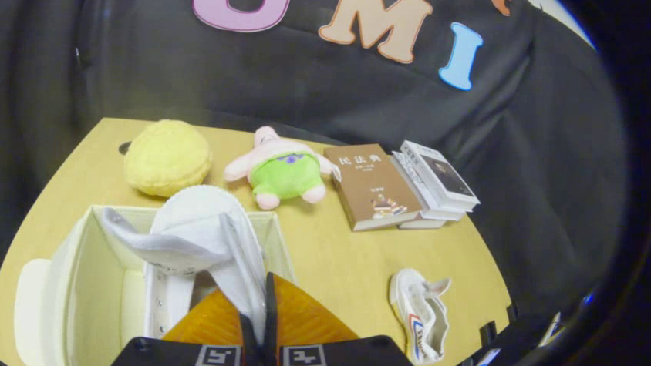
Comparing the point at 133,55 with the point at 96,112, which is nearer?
the point at 133,55

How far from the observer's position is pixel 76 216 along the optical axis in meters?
0.28

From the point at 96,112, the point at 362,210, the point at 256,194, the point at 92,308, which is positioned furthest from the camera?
the point at 96,112

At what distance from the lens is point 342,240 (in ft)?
1.65

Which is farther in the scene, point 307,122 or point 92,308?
point 307,122

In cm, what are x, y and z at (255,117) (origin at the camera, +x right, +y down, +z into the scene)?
(-24.0, -26.9, 84.5)

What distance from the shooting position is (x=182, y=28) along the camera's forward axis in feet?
1.75

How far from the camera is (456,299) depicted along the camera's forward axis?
478 mm

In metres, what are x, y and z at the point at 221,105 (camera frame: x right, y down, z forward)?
(-0.344, -0.308, 0.777)

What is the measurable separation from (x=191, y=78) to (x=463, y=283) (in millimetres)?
1049

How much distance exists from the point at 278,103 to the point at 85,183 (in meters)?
0.66

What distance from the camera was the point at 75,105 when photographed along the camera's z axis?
527mm

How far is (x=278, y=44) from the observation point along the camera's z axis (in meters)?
0.66

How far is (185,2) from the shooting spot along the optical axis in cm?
46.9

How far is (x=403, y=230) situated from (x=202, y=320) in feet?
1.87

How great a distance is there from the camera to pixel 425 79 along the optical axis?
0.84 m

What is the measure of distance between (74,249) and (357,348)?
241 mm

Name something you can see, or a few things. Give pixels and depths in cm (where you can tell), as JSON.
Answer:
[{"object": "pink-and-green plush toy", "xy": [283, 170], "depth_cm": 45.3}, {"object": "wooden table", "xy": [335, 256], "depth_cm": 46.2}, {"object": "brown book", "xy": [375, 188], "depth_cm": 59.2}, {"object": "open white storage box", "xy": [89, 295], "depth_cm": 13.6}, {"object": "yellow round plush", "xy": [167, 157], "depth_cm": 36.4}, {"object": "white shoe", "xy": [197, 233]}]
